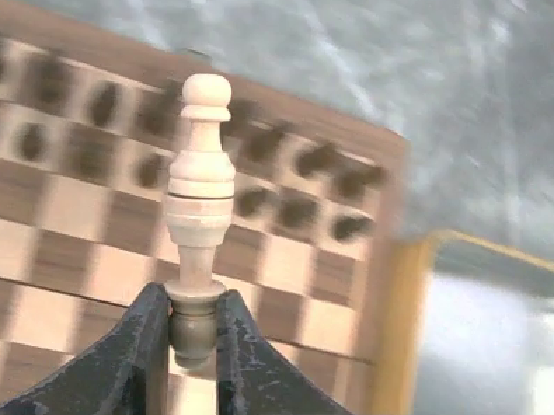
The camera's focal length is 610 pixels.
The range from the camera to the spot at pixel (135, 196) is 0.32 m.
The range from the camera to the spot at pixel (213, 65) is 0.38 m.
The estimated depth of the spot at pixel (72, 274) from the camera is 0.30 m.
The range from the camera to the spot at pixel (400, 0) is 0.45 m.
